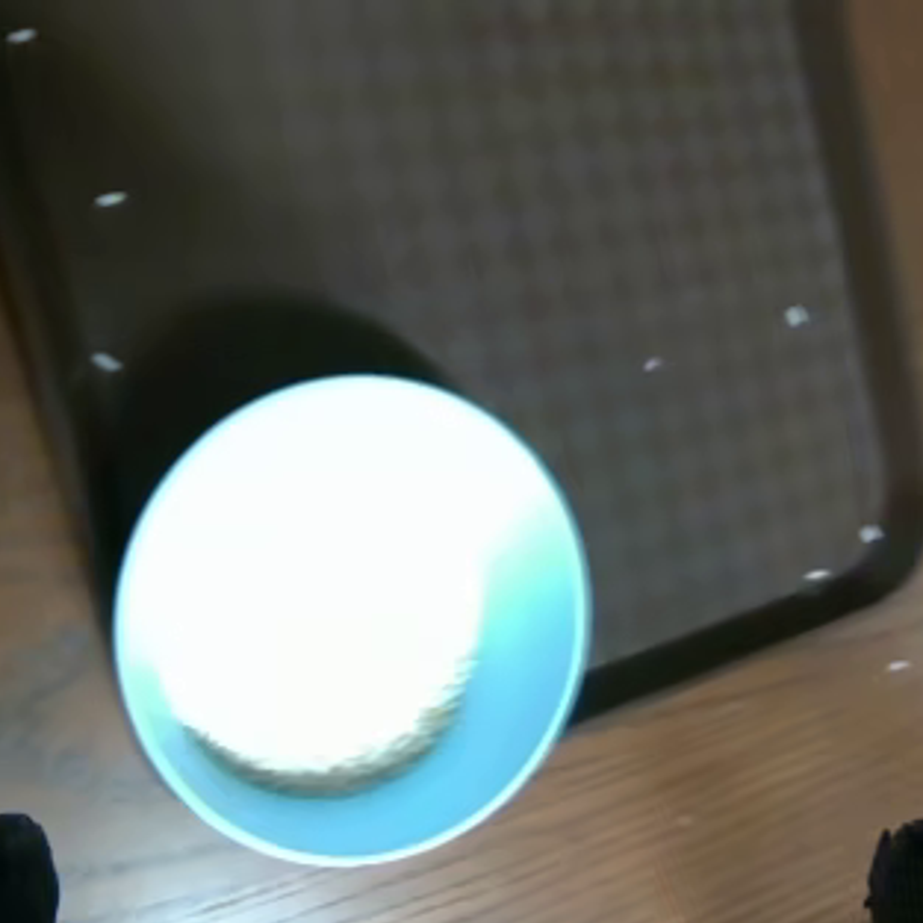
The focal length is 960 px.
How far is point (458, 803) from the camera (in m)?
0.251
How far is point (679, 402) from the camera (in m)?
0.331
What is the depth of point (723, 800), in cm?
34.2
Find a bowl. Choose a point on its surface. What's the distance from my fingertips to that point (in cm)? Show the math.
Where the fingertips would meet: at (463, 871), depth ≈ 9.5 cm
Bowl: at (352, 452), depth ≈ 25.5 cm
Ahead = object depth − fingertip depth = 25.5 − 9.5 = 16.0 cm
Right of the fingertips ≈ -3.1 cm
Down from the fingertips ≈ -5.5 cm
Distance = √(ahead² + right² + down²) = √(16.0² + (-3.1)² + (-5.5)²) = 17.2 cm
